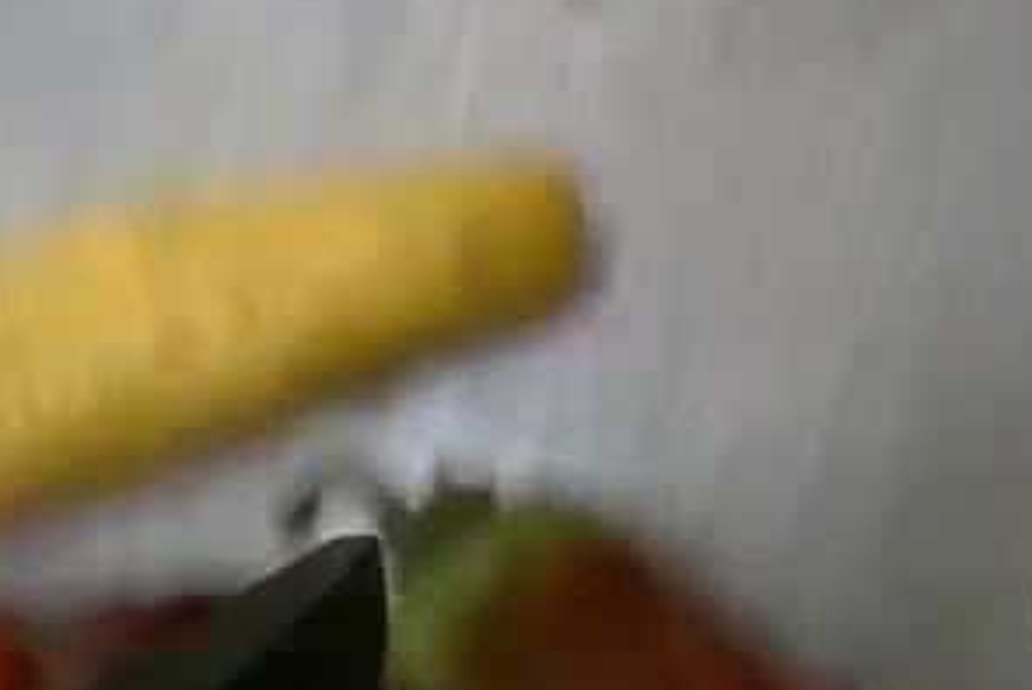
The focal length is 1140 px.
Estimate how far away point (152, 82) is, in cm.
19.1
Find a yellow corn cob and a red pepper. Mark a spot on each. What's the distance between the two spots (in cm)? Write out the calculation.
Yellow corn cob: at (99, 348), depth ≈ 14.8 cm
Red pepper: at (498, 660), depth ≈ 13.9 cm
Difference in the image plane ≈ 6.6 cm
Depth difference = 14.8 - 13.9 = 0.9 cm
Total distance = √(difference in the image plane² + depth difference²) = √(6.6² + 0.9²) = 6.7 cm
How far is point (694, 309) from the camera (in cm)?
18.0
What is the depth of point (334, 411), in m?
0.180
